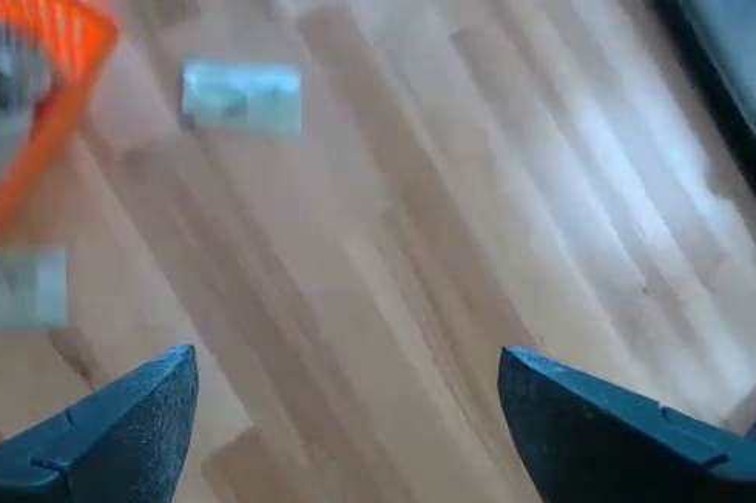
Could you work out the full three-part move from my fingertips to the orange tray at 74,31? Roughly is fine. Answer in a sentence.
Answer:
Go 11 cm to the left, 8 cm up and 13 cm forward.
